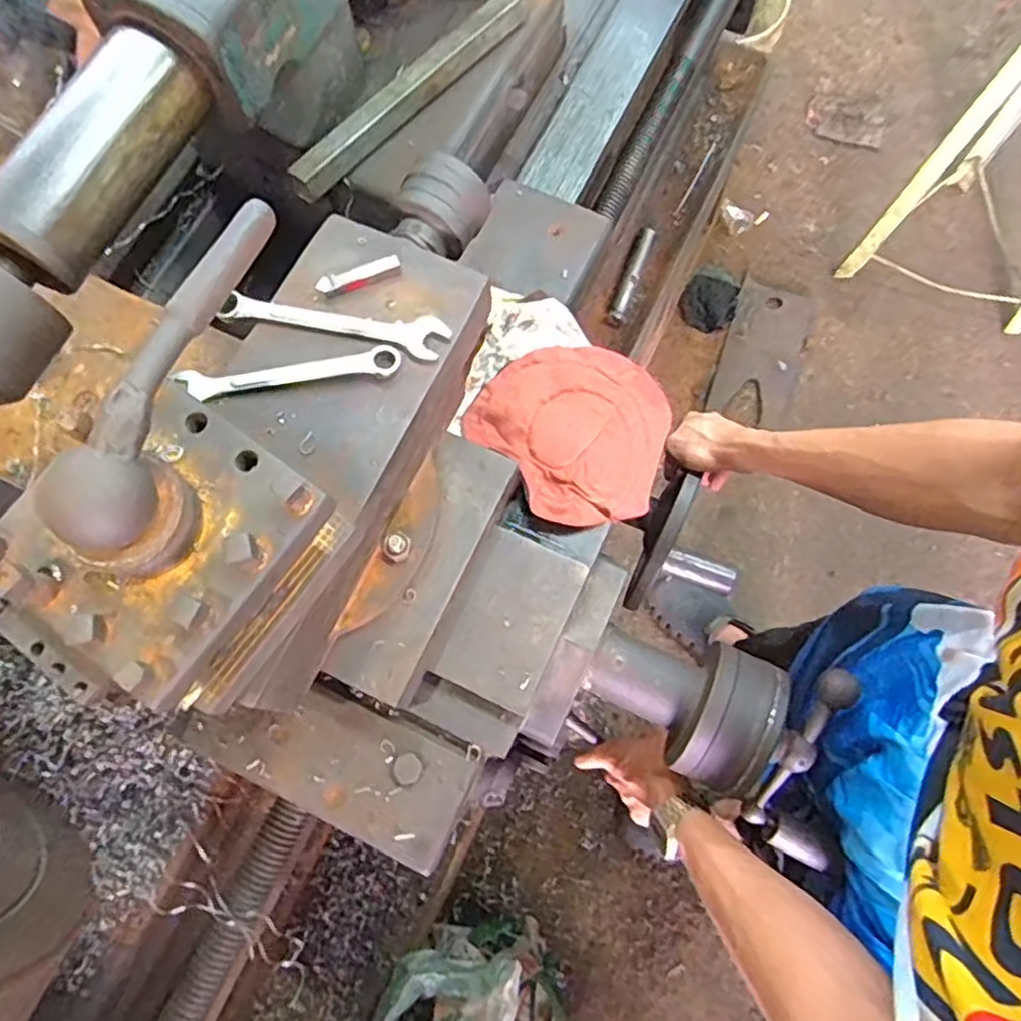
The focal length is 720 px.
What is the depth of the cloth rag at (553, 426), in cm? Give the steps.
Edge pixels: (460, 426), (672, 426)
Physical size across the view ~ 18.7 cm
Apparent size = 672 - 460 = 212 px
Distance from the camera = focal length * physical size / apparent size = 720 * 18.7 / 212 = 63.5 cm
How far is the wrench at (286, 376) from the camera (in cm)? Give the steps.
Edge pixels: (184, 388), (402, 359)
Physical size across the view ~ 15.0 cm
Apparent size = sqrt((402 - 184)**2 + (388 - 359)**2) = 220 px
Distance from the camera = focal length * physical size / apparent size = 720 * 15.0 / 220 = 49.1 cm
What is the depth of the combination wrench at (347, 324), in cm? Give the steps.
Edge pixels: (227, 297), (447, 342)
Physical size across the view ~ 16.0 cm
Apparent size = sqrt((447 - 227)**2 + (342 - 297)**2) = 225 px
Distance from the camera = focal length * physical size / apparent size = 720 * 16.0 / 225 = 51.2 cm
